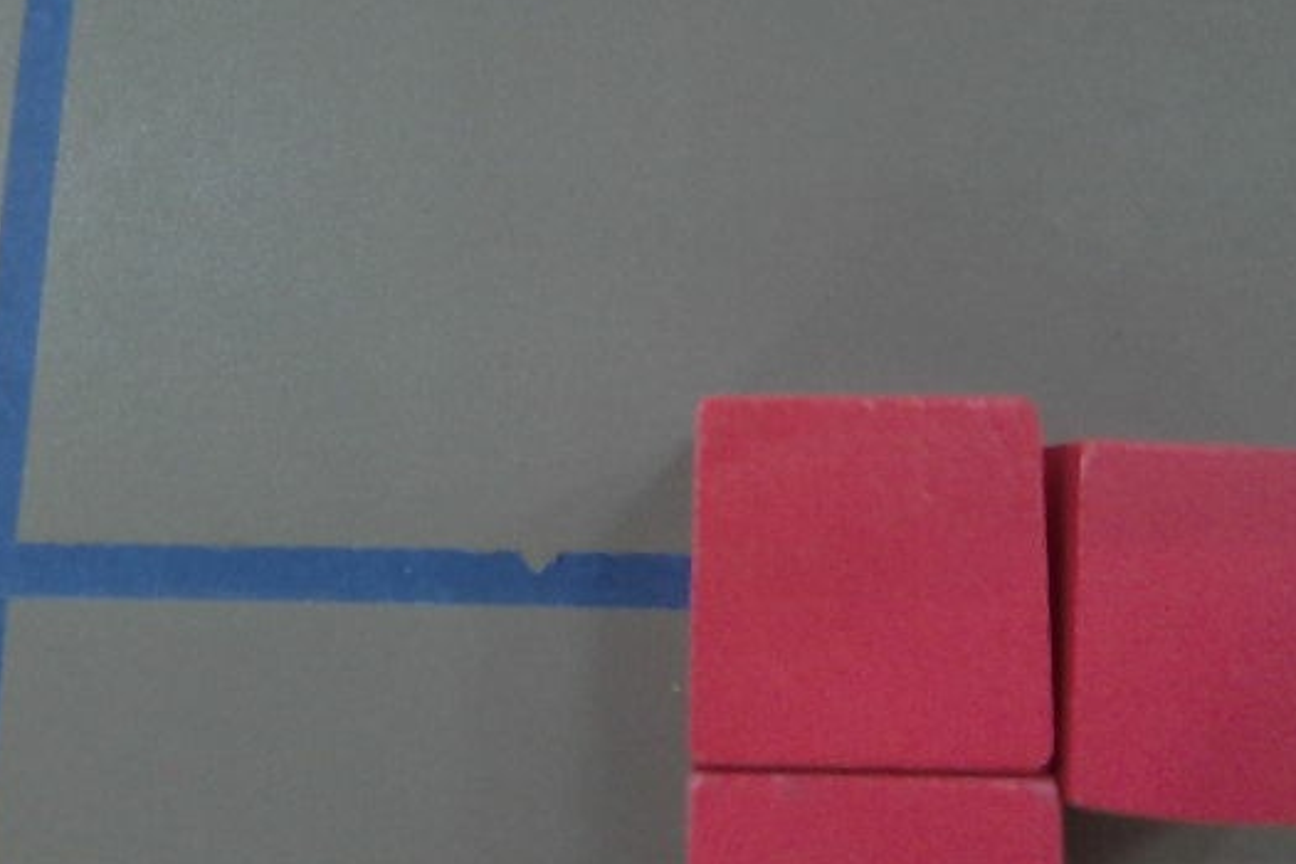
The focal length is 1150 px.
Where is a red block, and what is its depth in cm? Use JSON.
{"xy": [1260, 598], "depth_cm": 15.6}
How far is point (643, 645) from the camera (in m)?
0.207
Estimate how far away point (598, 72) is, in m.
0.226
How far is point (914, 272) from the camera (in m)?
0.217
